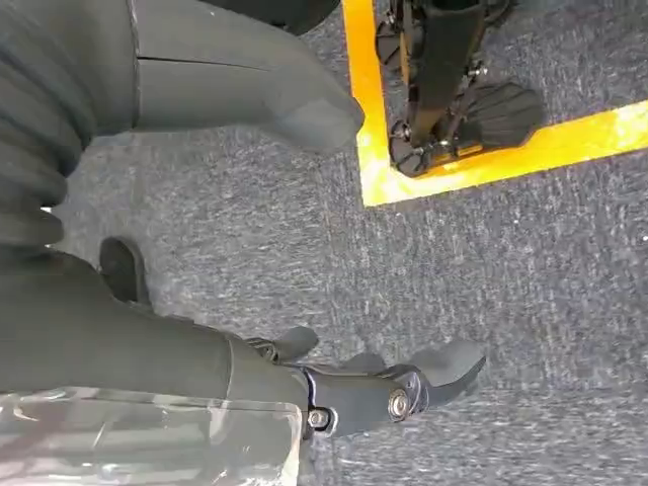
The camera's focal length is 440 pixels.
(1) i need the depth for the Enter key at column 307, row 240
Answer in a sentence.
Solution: I'd need a view that shows the Enter key, and this one doesn't.
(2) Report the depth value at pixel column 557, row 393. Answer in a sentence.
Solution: The camera is 53.9 centimeters from pixel column 557, row 393.
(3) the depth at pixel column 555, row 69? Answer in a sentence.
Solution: Pixel column 555, row 69 sits about 52.9 centimeters away.
